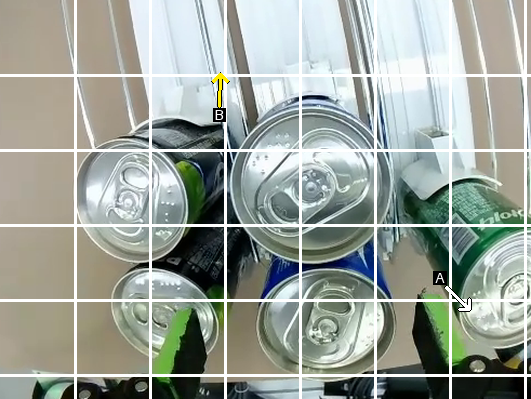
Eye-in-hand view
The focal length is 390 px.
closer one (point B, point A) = point A
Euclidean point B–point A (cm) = 20.0
